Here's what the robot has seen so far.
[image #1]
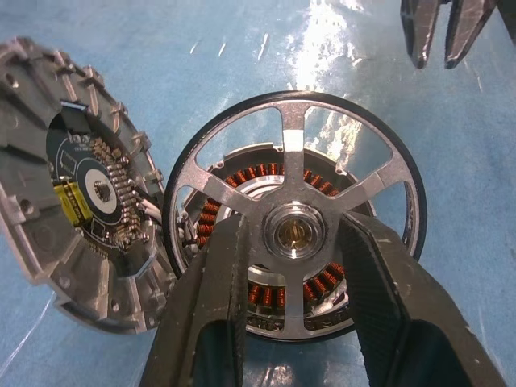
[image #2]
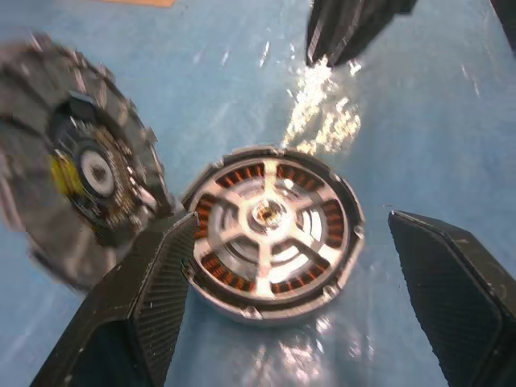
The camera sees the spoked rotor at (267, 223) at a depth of 6.4 inches.
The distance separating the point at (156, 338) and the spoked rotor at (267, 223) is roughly 3.9 inches.
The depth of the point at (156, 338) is 2.7 inches.
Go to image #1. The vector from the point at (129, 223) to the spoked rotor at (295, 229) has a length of 2.4 inches.
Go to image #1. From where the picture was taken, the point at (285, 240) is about 3.8 inches away.
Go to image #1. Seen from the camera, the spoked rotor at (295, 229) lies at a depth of 3.8 inches.
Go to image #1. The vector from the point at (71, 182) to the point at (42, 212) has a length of 0.8 inches.
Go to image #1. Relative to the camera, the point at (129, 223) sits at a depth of 4.5 inches.
